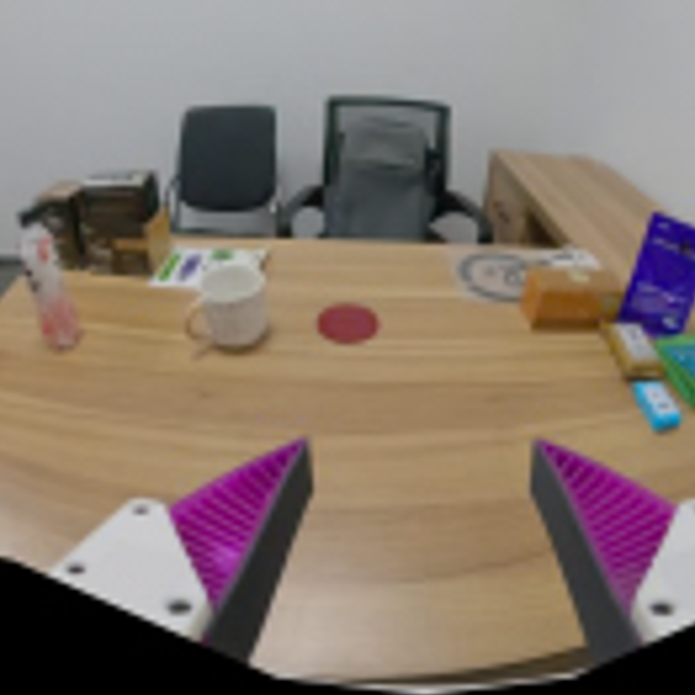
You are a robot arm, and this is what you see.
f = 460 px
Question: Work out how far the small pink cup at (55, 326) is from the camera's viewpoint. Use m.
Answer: approx. 0.570 m

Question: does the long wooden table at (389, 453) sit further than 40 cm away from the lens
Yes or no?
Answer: yes

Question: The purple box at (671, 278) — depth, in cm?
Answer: approx. 59.8 cm

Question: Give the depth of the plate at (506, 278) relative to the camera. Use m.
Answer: approx. 0.773 m

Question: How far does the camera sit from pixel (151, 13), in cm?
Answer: approx. 138.9 cm

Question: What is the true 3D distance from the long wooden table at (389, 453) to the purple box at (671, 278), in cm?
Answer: approx. 51.9 cm

